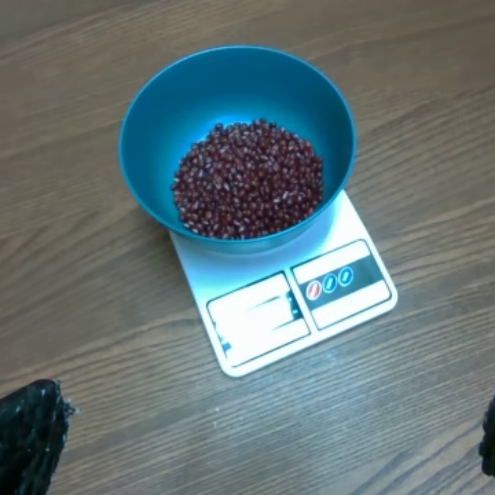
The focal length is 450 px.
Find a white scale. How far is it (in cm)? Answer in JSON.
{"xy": [283, 296], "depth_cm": 35.7}
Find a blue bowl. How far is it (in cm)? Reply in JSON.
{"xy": [228, 84], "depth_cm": 36.8}
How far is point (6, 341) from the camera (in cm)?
35.9
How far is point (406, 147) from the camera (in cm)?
43.5
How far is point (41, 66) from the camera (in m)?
0.472
